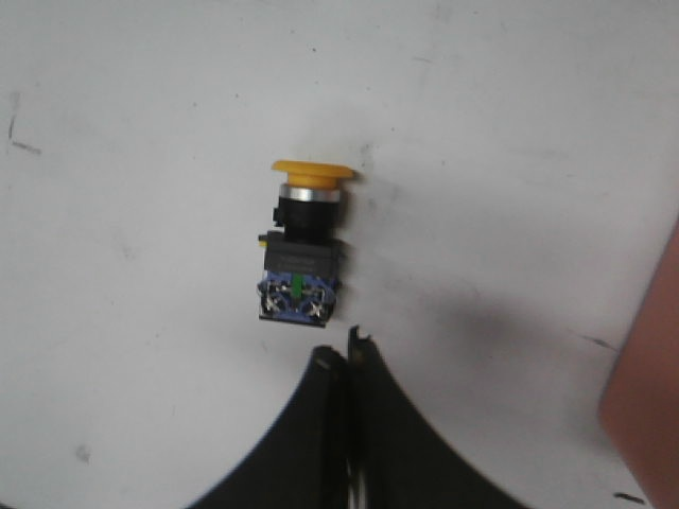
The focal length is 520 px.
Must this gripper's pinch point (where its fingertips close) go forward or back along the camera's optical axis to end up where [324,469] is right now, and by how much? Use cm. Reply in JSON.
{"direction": "back", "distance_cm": 4.6}

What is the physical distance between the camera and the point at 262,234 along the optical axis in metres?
0.27

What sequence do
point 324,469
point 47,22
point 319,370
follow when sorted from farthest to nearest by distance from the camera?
point 47,22
point 319,370
point 324,469

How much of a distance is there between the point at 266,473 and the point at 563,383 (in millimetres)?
229

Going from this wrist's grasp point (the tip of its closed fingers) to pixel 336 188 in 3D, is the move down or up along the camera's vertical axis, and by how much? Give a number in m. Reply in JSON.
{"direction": "up", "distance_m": 0.057}

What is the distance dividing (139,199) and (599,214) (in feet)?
0.75

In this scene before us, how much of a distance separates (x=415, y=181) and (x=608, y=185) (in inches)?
3.54

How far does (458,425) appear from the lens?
0.27m

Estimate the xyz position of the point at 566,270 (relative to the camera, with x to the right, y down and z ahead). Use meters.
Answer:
(0.111, 0.014, 0.254)

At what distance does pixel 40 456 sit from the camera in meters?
0.29

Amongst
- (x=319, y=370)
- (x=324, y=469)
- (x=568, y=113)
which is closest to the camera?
(x=324, y=469)

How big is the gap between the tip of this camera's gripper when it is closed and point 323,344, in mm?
155

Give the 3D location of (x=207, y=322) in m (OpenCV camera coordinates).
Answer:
(-0.068, 0.042, 0.275)

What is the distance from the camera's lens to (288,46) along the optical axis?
0.26 meters

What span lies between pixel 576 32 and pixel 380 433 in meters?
0.23

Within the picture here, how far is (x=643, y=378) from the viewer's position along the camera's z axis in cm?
22.5

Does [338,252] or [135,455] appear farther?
[135,455]

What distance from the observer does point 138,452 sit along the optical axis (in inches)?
11.26

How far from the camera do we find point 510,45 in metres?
0.25

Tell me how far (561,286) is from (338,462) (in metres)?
0.20

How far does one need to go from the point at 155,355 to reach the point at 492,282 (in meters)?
0.18

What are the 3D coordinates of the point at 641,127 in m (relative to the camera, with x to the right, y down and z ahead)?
(0.142, -0.053, 0.245)

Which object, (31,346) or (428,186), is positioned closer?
(428,186)

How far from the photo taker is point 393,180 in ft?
0.85

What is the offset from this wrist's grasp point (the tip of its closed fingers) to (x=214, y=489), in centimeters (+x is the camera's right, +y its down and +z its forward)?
(-1.8, -0.2, -5.2)

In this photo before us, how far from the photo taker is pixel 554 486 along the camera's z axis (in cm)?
26.5

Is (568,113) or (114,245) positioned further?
(114,245)
